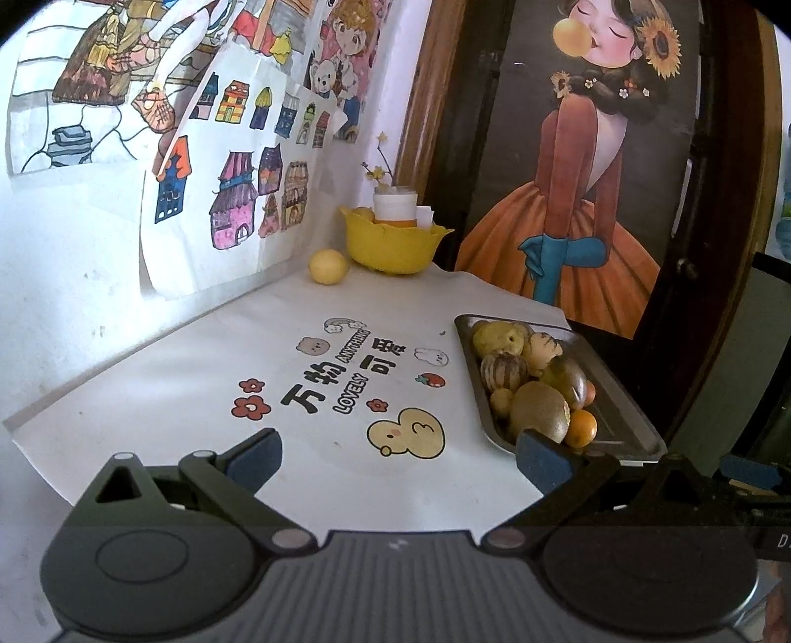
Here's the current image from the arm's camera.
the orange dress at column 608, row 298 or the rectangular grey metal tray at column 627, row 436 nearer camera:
rectangular grey metal tray
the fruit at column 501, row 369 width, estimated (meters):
0.046
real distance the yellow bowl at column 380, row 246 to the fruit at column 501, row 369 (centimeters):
36.9
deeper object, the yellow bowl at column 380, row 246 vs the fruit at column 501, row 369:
yellow bowl
